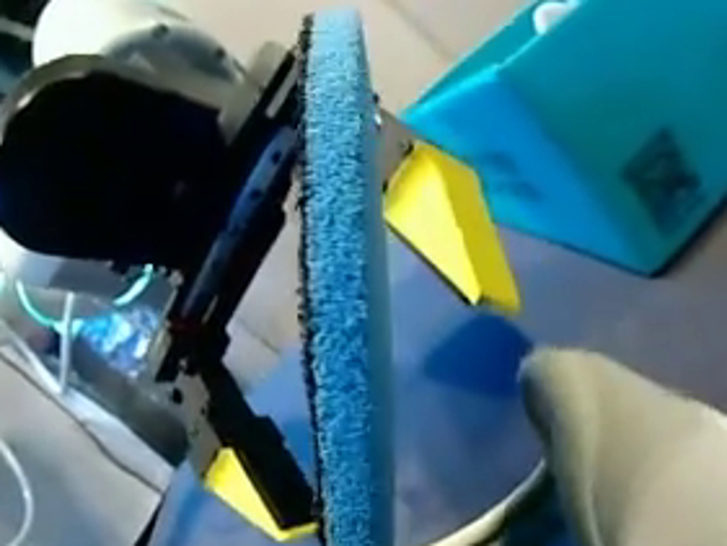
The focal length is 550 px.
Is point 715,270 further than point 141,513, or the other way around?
point 141,513

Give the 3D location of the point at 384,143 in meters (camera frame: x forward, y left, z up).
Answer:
(0.128, -0.005, 0.031)

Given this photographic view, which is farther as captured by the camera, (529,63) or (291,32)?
(291,32)

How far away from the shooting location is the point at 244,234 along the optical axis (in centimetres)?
18.9

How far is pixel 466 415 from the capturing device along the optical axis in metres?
0.323

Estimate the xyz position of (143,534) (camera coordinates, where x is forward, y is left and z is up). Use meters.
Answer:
(0.765, 0.367, -0.413)

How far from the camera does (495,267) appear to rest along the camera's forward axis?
120 millimetres

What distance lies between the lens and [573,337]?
0.296 metres

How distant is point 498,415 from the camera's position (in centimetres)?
29.6

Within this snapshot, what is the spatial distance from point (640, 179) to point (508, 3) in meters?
2.071

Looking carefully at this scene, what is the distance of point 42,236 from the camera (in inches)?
6.39

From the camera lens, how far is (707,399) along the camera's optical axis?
0.606 feet

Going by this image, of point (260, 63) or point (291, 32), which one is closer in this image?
point (260, 63)

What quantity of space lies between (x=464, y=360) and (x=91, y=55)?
306 millimetres

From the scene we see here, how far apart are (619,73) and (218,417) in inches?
9.66

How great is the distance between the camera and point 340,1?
1.924 m

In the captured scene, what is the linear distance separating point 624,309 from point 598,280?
43 millimetres

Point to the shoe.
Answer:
(676,536)
